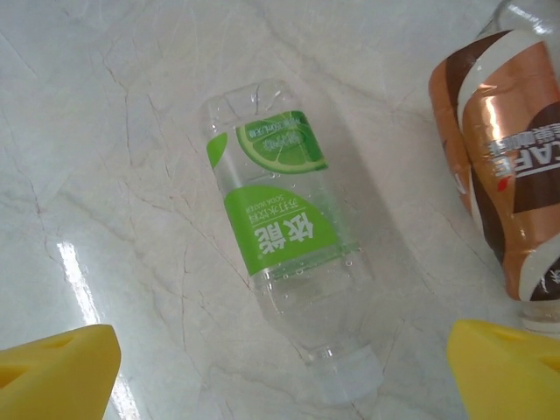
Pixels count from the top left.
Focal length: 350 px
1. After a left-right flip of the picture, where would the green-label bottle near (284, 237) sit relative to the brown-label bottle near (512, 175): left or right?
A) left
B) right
B) right
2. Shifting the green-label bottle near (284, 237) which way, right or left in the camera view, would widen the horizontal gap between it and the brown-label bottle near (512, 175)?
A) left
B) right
A) left
